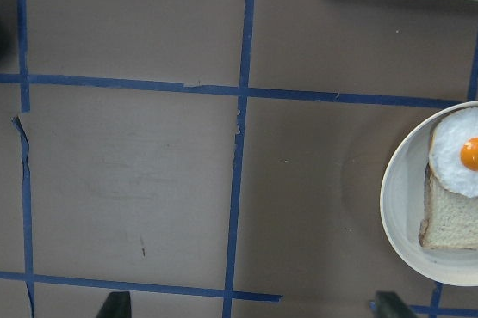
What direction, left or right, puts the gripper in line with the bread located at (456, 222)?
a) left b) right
b
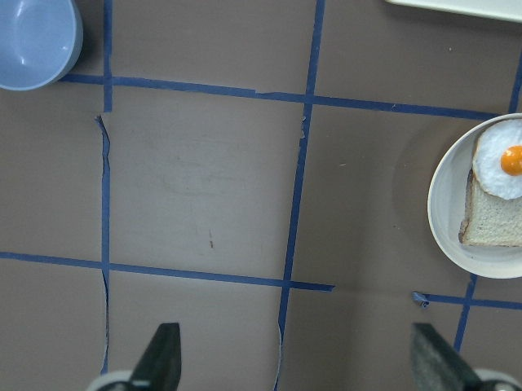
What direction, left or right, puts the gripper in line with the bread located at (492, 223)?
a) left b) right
b
